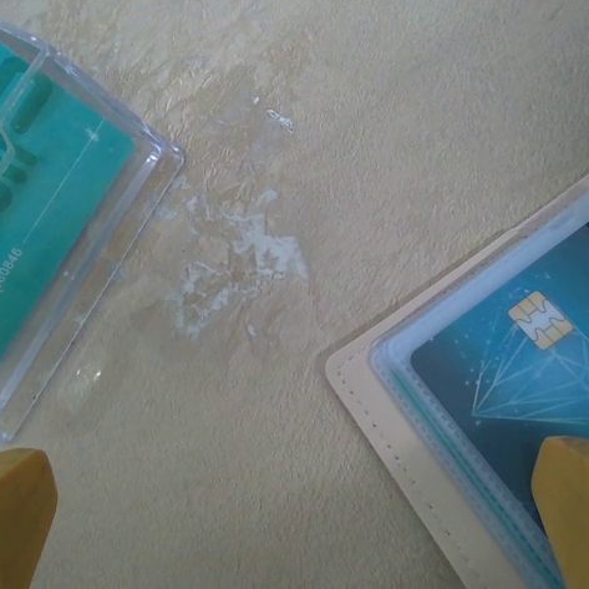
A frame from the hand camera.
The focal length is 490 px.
- Would nudging the blue credit card at x=573, y=349 a little to the right in the camera's view make the gap between the blue credit card at x=573, y=349 and the gripper larger or smaller?
(A) smaller
(B) larger
- (B)
- Placing a thin print of this photo face down on a lightbox and looking down through the paper, which side would the blue credit card at x=573, y=349 appear on: left or right?
(A) left
(B) right
- (A)
